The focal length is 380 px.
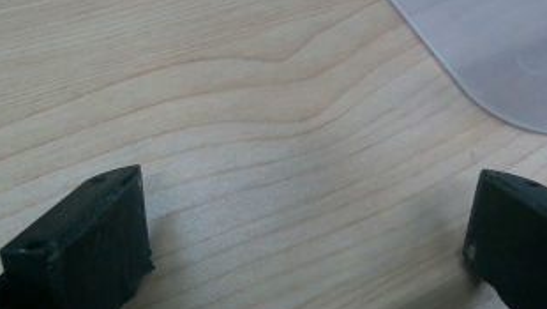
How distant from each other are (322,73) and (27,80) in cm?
11.9

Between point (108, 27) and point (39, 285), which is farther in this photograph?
point (108, 27)

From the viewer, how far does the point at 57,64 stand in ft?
0.515

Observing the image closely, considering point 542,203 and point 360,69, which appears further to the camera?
point 360,69

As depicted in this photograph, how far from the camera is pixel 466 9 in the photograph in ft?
0.608

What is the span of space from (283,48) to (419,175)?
0.078 m

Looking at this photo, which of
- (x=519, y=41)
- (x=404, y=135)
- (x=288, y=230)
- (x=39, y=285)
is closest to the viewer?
(x=39, y=285)

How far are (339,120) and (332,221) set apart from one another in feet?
0.137

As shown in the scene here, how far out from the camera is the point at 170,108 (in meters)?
0.151

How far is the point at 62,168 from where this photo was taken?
5.36 inches

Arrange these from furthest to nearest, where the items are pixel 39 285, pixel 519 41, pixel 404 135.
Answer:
pixel 519 41 → pixel 404 135 → pixel 39 285

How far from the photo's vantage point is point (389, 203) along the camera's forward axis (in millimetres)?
138

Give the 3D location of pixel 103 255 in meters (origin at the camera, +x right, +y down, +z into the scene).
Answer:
(-0.034, 0.020, 0.076)

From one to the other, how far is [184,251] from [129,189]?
0.151 ft

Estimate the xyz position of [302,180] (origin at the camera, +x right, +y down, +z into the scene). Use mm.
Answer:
(11, 10, 140)

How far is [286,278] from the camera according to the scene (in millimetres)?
124

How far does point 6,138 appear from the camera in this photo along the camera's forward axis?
5.51 inches

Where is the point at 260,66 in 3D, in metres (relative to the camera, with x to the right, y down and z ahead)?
(-0.006, -0.037, 0.163)

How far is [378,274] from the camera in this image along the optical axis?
126mm

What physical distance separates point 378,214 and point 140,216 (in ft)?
0.271

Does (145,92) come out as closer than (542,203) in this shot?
No

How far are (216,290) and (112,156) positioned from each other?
63mm

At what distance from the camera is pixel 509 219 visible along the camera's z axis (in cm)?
8.6
